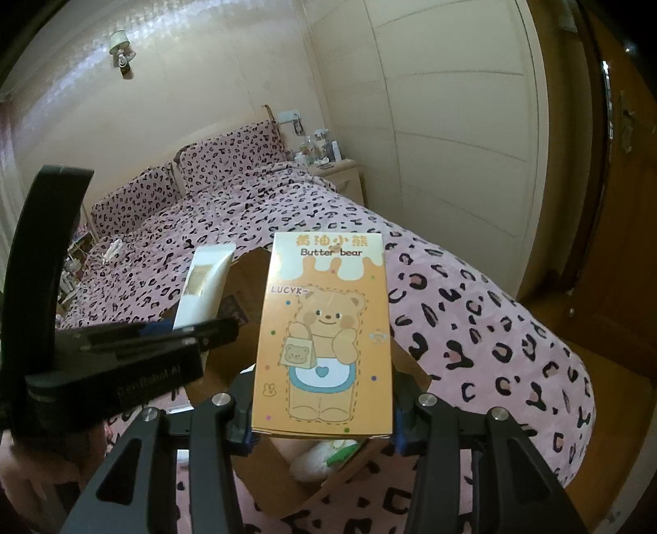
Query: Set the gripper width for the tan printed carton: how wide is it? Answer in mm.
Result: 43 mm
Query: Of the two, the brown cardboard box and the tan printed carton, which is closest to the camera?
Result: the tan printed carton
